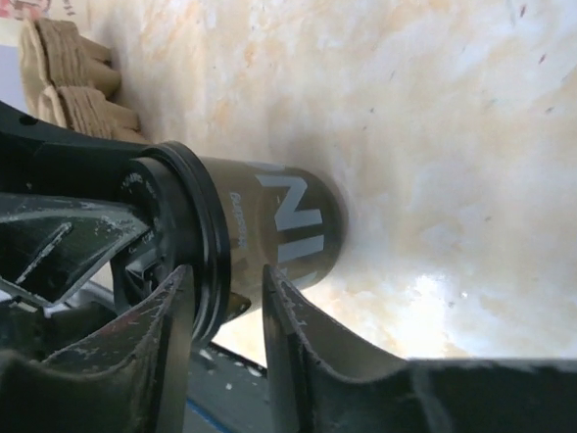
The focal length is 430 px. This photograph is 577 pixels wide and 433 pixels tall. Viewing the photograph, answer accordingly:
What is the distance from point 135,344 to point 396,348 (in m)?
0.160

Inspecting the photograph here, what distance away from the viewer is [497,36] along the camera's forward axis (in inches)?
6.47

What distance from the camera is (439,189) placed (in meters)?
0.187

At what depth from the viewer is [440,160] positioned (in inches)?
7.29

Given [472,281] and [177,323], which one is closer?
[177,323]

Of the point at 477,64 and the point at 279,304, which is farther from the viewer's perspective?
the point at 477,64

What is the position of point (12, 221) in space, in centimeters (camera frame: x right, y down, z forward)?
(-12.5, 0.3, 17.8)

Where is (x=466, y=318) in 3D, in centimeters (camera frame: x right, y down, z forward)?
(7.3, 4.2, 18.3)

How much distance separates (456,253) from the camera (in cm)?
18.4

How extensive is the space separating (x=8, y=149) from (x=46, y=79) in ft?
0.662

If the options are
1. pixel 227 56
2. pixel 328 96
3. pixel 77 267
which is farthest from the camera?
pixel 227 56

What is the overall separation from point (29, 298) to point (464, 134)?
0.212 m

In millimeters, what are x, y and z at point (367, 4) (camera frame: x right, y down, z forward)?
(37, -100, 203)

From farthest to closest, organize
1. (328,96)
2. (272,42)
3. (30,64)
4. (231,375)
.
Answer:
1. (30,64)
2. (231,375)
3. (272,42)
4. (328,96)

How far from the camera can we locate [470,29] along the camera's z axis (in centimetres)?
17.1

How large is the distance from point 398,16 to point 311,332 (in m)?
0.159

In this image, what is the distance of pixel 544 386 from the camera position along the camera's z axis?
3.5cm

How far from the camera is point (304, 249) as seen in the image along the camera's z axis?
198 mm

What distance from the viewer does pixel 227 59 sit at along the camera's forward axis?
11.34 inches

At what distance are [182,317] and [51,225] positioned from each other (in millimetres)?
95

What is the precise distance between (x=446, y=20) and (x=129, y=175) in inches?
5.76

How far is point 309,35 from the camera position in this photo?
232 mm

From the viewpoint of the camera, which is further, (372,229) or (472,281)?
(372,229)
